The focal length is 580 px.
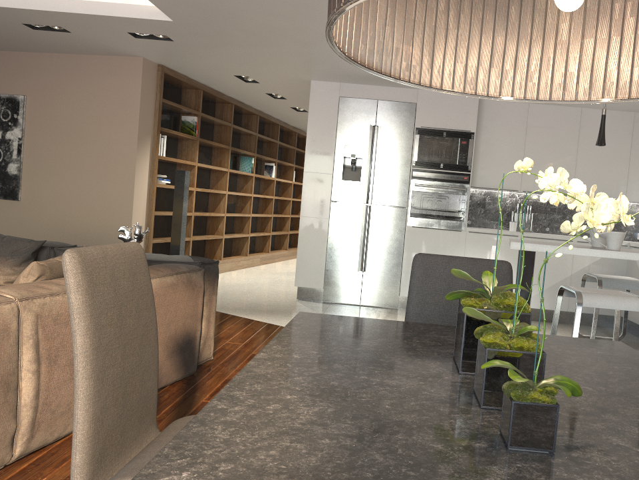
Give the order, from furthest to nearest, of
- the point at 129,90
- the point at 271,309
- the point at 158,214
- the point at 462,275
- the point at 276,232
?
the point at 276,232
the point at 158,214
the point at 129,90
the point at 271,309
the point at 462,275

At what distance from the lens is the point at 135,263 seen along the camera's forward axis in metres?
1.61

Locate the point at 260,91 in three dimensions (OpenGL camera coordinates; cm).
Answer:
(-75, 192, -771)

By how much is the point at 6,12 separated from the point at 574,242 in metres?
5.94

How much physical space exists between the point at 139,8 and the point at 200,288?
2694mm

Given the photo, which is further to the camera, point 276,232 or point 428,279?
point 276,232

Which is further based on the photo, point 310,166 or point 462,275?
point 310,166

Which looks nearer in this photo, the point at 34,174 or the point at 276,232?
the point at 34,174

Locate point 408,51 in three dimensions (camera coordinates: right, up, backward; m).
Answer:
(0.17, 0.36, -1.12)

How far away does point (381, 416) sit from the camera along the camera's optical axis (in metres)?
1.00

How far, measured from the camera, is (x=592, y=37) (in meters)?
0.91

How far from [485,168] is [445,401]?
19.5ft

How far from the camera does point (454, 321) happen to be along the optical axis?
2.08 metres

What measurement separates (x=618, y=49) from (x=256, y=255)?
29.6ft

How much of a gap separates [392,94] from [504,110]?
4.37ft

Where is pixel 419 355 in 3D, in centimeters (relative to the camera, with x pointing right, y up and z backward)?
(25, -29, -144)

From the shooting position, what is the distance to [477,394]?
112 centimetres

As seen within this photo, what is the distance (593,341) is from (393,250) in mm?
4869

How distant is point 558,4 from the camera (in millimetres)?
789

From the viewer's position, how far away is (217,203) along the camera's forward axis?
8614 millimetres

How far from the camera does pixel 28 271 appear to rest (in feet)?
9.11

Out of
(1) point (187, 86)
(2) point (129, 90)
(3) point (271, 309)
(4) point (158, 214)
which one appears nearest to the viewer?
(3) point (271, 309)

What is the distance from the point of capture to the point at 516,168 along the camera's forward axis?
4.36ft
